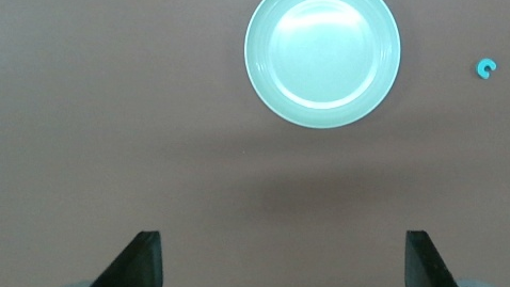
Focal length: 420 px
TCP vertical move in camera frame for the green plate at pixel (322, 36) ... up
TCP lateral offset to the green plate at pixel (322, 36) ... 2.5 cm right
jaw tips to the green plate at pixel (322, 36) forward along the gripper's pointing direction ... 38.8 cm
